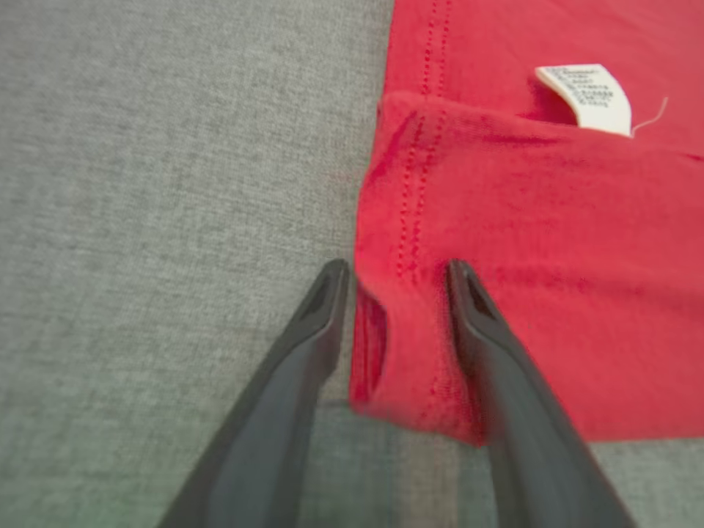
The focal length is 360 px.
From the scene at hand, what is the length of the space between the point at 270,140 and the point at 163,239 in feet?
0.122

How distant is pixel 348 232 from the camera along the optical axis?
92 millimetres

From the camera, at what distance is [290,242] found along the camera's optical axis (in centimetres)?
8.9

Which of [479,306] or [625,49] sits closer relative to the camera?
[479,306]

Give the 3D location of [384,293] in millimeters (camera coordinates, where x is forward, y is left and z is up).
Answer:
(86, -8, -7)

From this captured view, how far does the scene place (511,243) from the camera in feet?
0.317

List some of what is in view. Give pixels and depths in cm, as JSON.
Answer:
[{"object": "jersey", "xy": [615, 292], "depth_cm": 9.5}]

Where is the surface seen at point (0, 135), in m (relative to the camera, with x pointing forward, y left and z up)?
(0.091, 0.087, 0.032)

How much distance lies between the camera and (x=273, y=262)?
0.285 feet

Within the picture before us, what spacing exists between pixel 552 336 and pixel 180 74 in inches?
4.92

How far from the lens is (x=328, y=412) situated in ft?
0.255

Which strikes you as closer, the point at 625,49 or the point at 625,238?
the point at 625,238

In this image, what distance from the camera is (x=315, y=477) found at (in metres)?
0.073

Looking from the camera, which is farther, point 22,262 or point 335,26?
point 335,26

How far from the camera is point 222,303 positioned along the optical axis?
0.083 meters

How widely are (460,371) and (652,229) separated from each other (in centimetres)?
8.1

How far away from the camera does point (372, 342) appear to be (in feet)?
0.281

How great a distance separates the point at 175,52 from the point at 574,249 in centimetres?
13.0
